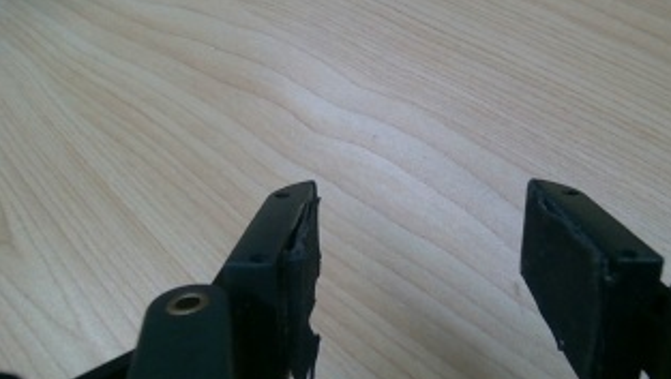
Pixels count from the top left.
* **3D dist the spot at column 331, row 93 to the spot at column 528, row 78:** 8 cm
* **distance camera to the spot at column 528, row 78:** 18 cm
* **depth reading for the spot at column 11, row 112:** 22 cm
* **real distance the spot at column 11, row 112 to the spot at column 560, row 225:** 23 cm
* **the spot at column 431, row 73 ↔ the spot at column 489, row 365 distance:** 11 cm
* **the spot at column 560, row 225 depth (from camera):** 8 cm
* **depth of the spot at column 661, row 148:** 15 cm
